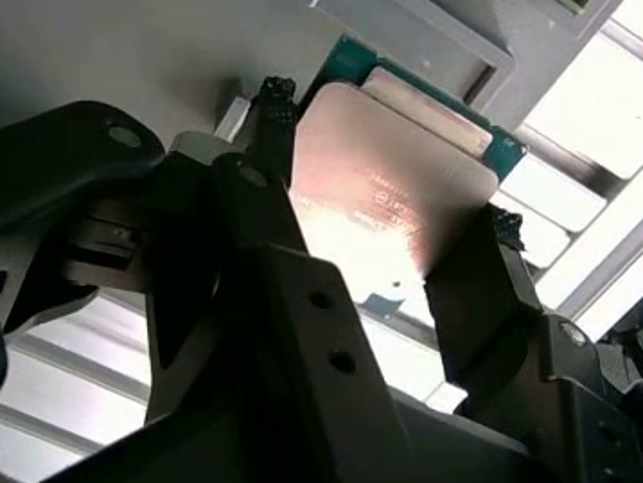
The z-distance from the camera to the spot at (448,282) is 5.9in.
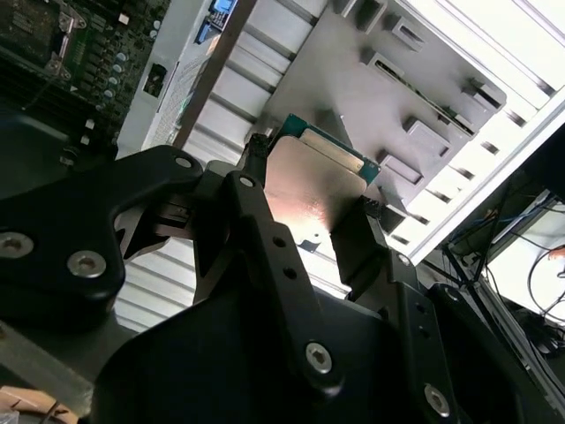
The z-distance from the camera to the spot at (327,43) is 13.8in.
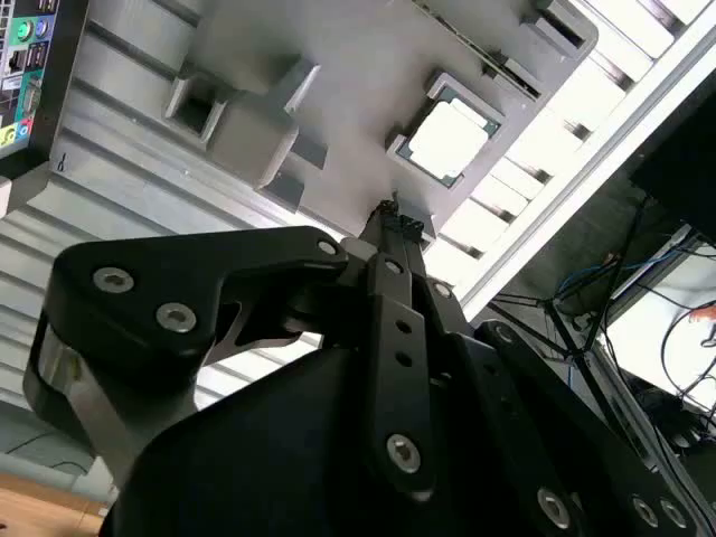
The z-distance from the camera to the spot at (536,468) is 2.9in.
